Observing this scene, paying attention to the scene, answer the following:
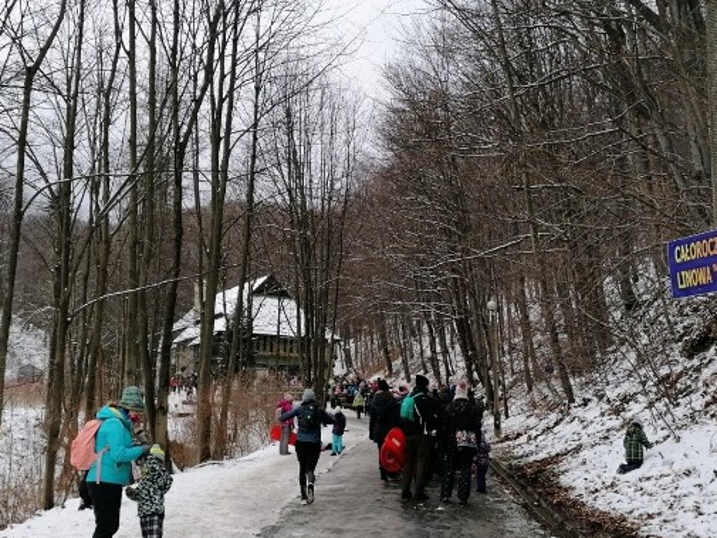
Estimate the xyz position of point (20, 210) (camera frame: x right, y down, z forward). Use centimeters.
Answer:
(-599, -102, 1210)

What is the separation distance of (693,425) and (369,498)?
5.45 metres

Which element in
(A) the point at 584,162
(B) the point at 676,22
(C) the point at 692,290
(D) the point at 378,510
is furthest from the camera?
(A) the point at 584,162

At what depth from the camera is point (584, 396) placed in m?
18.1

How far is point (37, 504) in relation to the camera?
12692 millimetres

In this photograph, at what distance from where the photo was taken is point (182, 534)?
833cm

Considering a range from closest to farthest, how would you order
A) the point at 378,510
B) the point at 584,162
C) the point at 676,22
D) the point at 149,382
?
the point at 676,22, the point at 378,510, the point at 584,162, the point at 149,382

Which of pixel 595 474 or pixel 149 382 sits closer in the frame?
pixel 595 474

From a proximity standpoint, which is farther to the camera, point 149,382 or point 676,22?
point 149,382

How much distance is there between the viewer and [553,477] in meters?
12.9

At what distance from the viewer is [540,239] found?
16.4m

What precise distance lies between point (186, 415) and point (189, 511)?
2027cm

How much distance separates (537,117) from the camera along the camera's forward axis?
639 inches

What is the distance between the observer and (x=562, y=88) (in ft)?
61.3

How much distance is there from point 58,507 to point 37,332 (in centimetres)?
4599

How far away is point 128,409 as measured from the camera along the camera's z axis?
6.73 m

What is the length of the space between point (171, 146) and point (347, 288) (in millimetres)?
21719

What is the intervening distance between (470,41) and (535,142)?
6270 mm

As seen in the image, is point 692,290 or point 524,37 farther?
point 524,37

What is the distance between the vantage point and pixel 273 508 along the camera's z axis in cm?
1040

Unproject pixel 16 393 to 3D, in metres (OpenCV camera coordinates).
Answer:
(-14.26, 5.21, 28.01)

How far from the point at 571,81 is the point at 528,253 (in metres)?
5.87

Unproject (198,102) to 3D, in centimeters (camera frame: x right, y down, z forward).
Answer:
(-369, -379, 1597)
